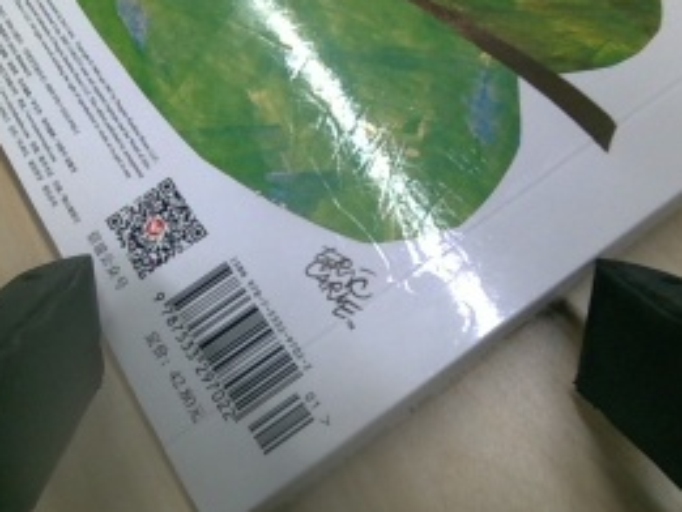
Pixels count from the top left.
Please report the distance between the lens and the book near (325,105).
Approximately 10.0cm

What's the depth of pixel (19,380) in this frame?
Approximately 6.1cm

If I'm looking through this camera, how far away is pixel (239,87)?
Approximately 10.3cm

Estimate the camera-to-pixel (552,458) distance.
Approximately 9.9cm

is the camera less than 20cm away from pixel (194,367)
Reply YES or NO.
YES

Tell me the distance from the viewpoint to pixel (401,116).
Approximately 9.8cm

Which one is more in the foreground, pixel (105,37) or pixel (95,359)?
Pixel (95,359)

